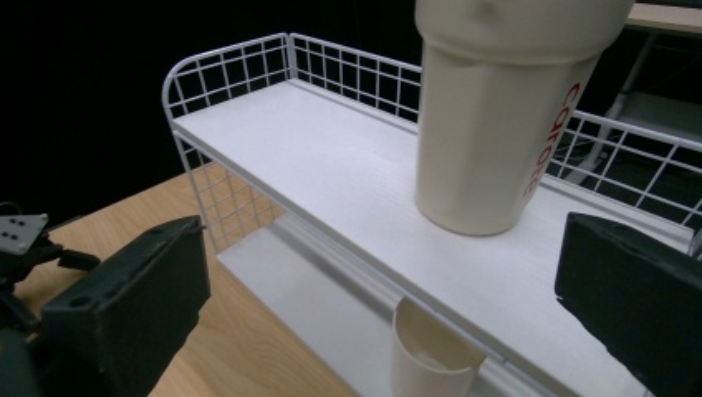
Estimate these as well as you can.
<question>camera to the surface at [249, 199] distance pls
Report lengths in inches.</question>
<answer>I'd estimate 22.3 inches.</answer>
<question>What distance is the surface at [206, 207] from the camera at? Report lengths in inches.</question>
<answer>Somewhere near 21.9 inches.</answer>
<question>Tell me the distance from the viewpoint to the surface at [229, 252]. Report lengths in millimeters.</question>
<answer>461 millimeters, roughly.</answer>
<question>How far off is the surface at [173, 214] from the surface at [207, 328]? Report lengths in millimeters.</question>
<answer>About 224 millimeters apart.</answer>
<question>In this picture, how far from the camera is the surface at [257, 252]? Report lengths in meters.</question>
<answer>I'd estimate 0.460 meters.</answer>
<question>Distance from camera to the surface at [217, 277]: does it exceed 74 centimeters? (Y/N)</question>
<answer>N</answer>
